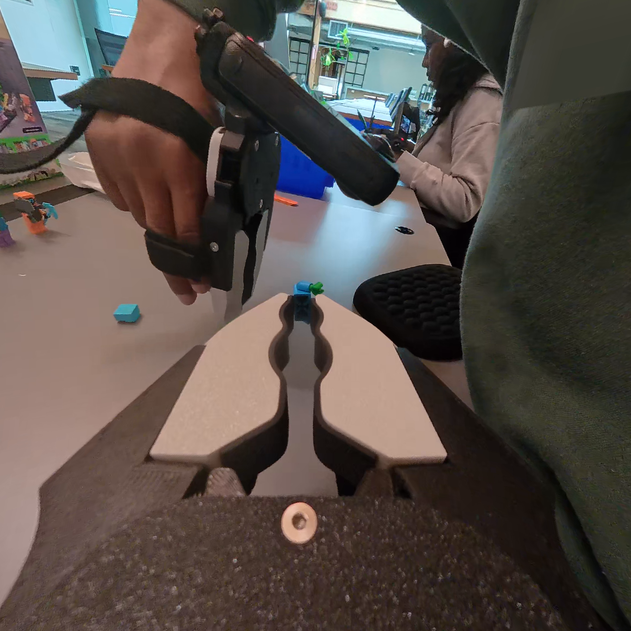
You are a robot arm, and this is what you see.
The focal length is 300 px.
Could you estimate how far the spot at pixel (120, 534) is from the camera, in centimetres? Just the number.
Answer:
4.5
distance from camera to the spot at pixel (432, 383), in centimetres? Just the number.
Answer:
8.3
What's the spatial distance between the spot at pixel (120, 534) and the spot at pixel (42, 462), in centimetres? Just the number.
Answer:
16.6
The spot at pixel (311, 23) is it farther from camera than the spot at pixel (42, 462)?
Answer:
Yes.
From the camera's point of view, is the spot at pixel (87, 57) more than 200 cm away?
Answer:
Yes.
Estimate the real-world distance between the spot at pixel (87, 57) and the spot at pixel (134, 330). [centimetres] Just the number.
Answer:
693.4
